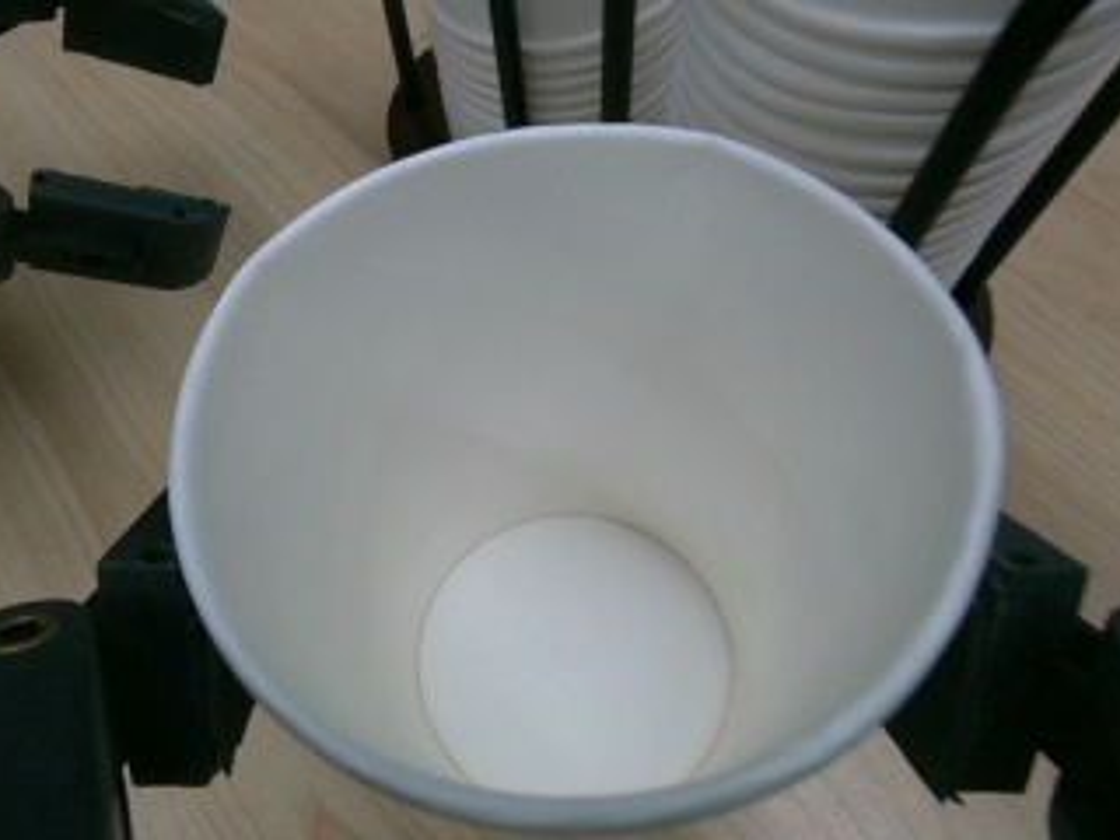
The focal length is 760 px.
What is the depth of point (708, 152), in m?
0.077
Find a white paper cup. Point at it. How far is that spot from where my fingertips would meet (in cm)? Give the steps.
Where the fingertips would meet: pixel (538, 463), depth ~ 11.2 cm
White paper cup: pixel (586, 449), depth ~ 11.7 cm
Ahead = object depth - fingertip depth = 11.7 - 11.2 = 0.5 cm
Right of the fingertips ~ 0.8 cm
Down from the fingertips ~ -0.2 cm
Distance = sqrt(ahead**2 + right**2 + down**2) = sqrt(0.5**2 + 0.8**2 + (-0.2)**2) = 1.0 cm
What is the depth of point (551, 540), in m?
0.135
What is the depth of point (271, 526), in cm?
7.9
